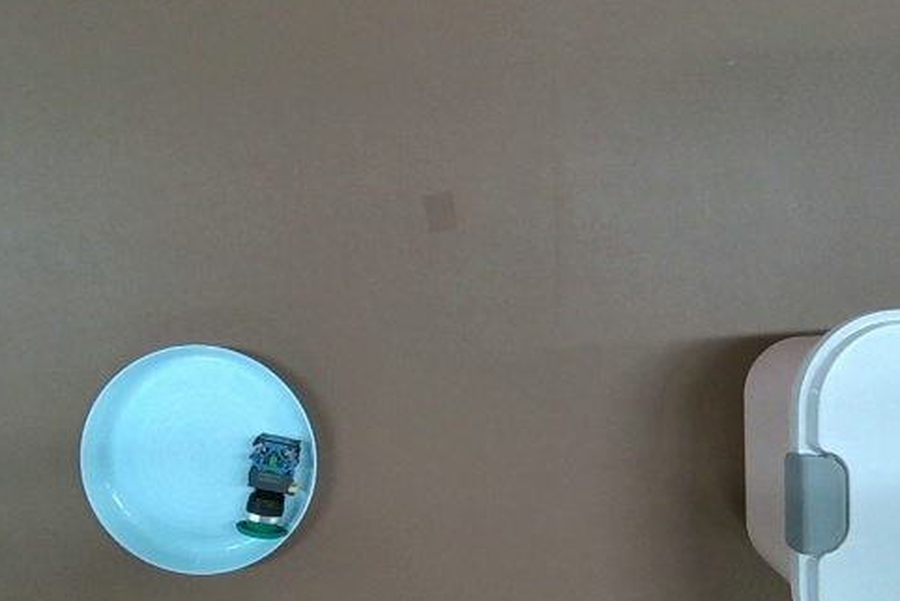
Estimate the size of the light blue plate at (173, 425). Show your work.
Actual size ≈ 18.4 cm
Opposite edges: (81, 459), (315, 459)
Apparent size = 315 - 81 = 234 px
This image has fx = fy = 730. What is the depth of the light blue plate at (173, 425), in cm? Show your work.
Distance from the camera = focal length · actual size / apparent size = 730 · 18.4 / 234 = 57.4 cm
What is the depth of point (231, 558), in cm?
58.6
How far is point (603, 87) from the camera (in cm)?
57.7
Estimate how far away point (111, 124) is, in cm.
56.2
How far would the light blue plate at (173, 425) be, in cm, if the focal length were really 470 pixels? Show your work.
Distance from the camera = focal length · actual size / apparent size = 470 · 18.4 / 234 = 37.0 cm
